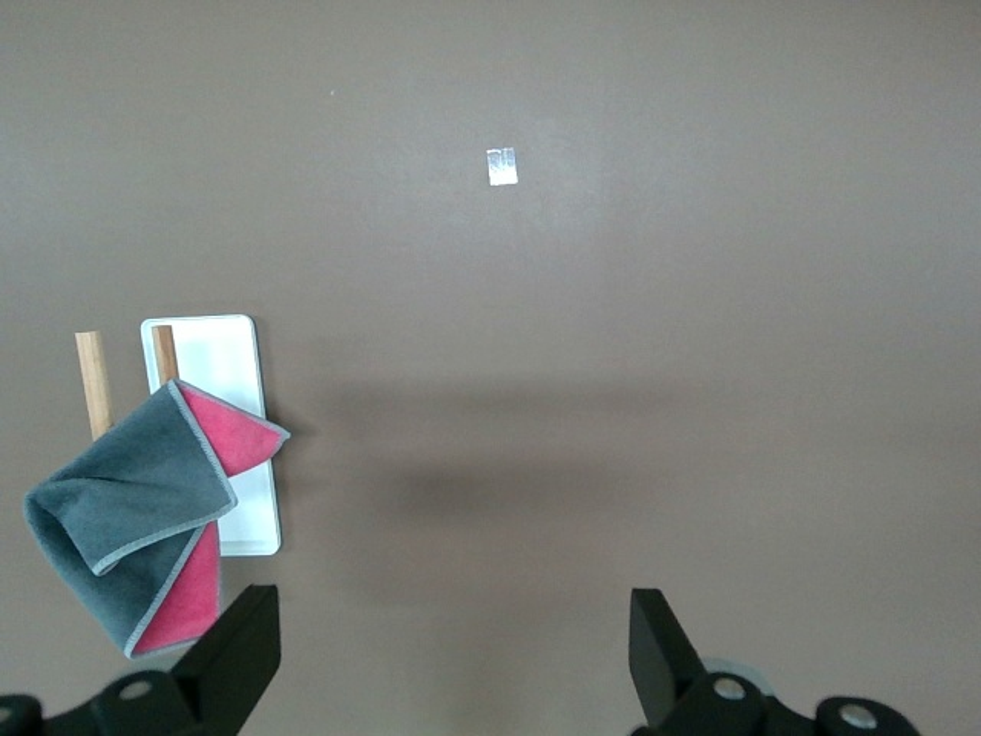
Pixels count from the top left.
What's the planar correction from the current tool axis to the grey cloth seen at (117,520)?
257 mm left, 63 mm down
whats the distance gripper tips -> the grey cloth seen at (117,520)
362 mm
